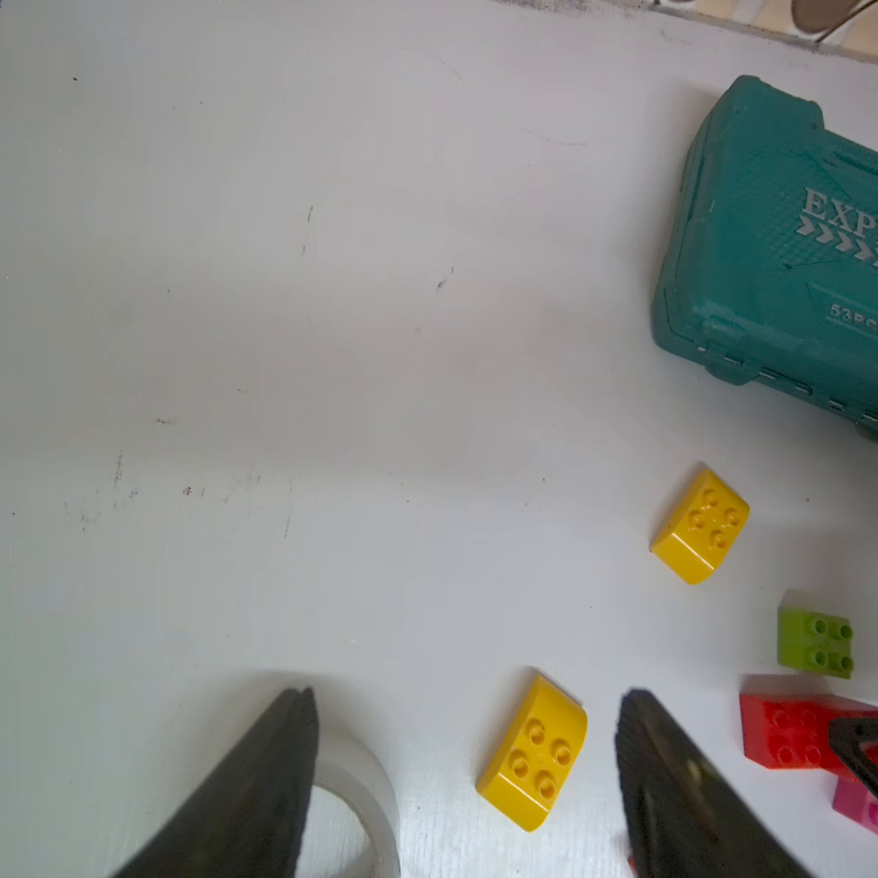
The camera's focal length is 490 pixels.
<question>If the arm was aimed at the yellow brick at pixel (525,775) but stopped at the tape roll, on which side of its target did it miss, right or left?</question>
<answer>Left.</answer>
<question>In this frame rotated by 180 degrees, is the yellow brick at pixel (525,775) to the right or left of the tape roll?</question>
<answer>Left.</answer>
